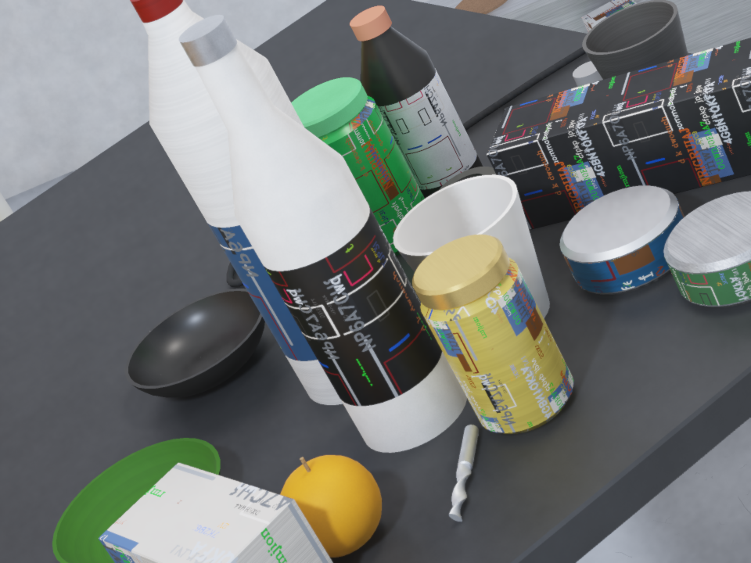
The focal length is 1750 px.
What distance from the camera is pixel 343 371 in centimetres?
110.6

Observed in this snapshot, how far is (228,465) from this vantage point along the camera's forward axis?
121.4 cm

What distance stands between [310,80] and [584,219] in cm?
61.6

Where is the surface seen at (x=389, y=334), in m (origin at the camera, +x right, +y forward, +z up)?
(0.009, 1.092, -0.033)

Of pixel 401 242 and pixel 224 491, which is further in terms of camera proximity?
pixel 401 242

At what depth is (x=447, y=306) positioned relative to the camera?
104.1 centimetres

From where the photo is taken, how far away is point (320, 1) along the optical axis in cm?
421.0

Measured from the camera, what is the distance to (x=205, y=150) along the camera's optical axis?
1116 millimetres

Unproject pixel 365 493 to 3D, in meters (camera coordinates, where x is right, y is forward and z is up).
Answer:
(-0.006, 1.042, -0.127)

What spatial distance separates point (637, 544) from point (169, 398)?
1119 mm

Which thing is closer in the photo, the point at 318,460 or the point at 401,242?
the point at 318,460

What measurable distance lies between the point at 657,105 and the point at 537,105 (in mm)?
116

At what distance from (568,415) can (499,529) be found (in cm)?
10.0

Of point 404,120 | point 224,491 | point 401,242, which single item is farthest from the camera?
point 404,120

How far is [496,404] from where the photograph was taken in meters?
1.073

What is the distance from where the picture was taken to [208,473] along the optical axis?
106.4 centimetres

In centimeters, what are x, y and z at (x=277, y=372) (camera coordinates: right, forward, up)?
(-7.3, 129.2, -6.7)

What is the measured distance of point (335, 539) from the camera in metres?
1.036

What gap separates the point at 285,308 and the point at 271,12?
3.133 m

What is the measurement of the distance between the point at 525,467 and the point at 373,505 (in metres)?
0.095

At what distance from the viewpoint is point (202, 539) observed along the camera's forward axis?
3.302 feet

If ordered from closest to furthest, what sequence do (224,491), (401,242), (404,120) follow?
(224,491) < (401,242) < (404,120)
